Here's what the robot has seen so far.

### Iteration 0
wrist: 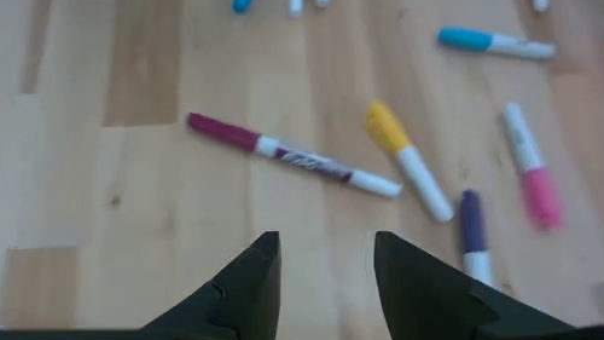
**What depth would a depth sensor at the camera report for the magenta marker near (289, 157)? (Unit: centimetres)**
23.6


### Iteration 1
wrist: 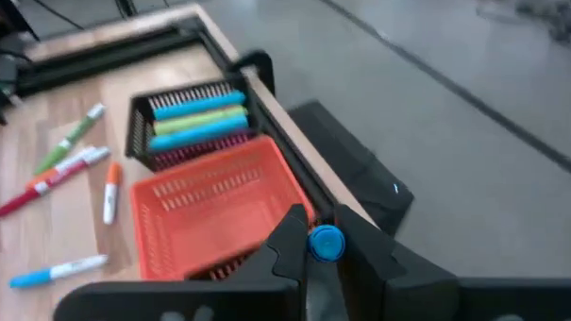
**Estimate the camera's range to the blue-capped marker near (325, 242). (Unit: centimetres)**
8.5

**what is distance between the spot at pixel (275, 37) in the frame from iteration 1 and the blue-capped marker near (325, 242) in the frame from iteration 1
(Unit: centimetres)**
232.0


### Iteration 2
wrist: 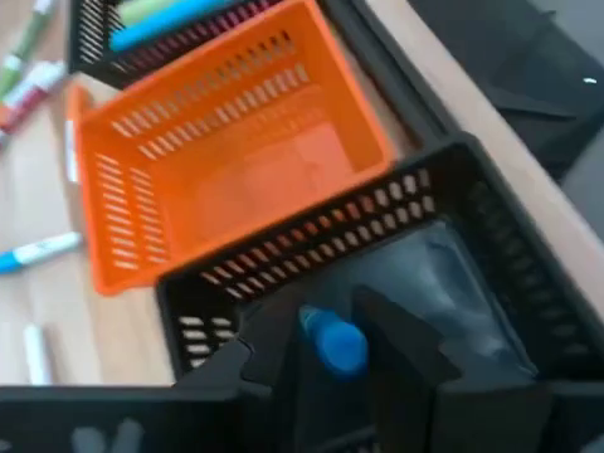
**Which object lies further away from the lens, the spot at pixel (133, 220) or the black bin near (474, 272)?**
spot at pixel (133, 220)

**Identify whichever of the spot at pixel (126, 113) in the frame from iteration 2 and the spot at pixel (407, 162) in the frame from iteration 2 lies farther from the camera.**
spot at pixel (126, 113) in the frame from iteration 2


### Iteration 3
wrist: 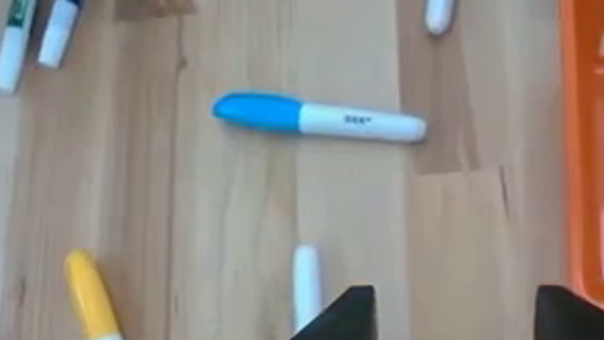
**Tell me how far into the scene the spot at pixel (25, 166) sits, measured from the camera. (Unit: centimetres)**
31.1

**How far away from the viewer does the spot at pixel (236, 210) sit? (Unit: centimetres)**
27.6


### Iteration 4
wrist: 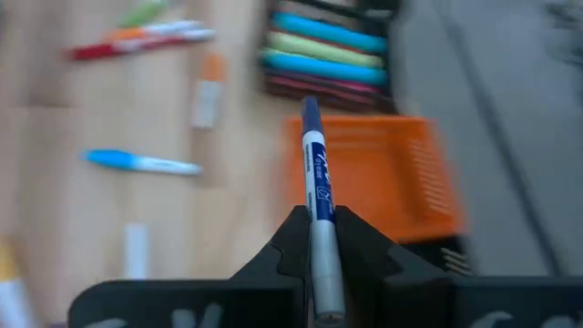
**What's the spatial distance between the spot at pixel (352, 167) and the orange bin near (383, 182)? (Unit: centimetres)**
3.7

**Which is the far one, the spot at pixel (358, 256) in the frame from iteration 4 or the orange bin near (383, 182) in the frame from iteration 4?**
orange bin near (383, 182) in the frame from iteration 4

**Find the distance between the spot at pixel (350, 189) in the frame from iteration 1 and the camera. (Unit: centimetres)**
78.5

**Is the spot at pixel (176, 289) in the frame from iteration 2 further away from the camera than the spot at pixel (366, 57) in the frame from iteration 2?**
Nope.

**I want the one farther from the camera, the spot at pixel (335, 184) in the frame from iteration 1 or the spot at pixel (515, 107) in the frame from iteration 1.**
spot at pixel (515, 107) in the frame from iteration 1

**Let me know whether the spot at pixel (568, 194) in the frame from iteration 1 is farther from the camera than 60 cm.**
Yep.

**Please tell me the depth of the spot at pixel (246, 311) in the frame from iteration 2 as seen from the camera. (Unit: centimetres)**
22.5

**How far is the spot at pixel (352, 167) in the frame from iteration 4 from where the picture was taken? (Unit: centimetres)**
31.0

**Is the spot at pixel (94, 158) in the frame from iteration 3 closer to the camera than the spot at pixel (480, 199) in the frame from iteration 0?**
Nope.

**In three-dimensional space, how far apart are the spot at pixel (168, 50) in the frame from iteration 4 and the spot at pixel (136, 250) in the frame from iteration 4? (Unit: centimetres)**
20.1

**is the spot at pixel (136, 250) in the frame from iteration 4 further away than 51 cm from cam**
Nope.

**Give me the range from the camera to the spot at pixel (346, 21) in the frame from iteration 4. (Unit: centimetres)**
33.4

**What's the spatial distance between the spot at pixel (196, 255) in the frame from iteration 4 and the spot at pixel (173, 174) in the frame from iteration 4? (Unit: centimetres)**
7.4

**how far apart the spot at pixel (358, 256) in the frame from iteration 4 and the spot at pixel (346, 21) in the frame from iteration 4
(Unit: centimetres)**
32.4

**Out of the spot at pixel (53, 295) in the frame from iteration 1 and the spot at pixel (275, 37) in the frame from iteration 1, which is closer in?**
spot at pixel (53, 295) in the frame from iteration 1

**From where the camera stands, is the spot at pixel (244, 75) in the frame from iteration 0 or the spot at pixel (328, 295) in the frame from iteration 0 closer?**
spot at pixel (328, 295) in the frame from iteration 0

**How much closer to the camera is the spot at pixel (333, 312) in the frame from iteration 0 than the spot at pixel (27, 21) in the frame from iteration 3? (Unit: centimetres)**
11.3

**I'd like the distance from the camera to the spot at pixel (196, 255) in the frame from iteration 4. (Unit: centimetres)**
24.5

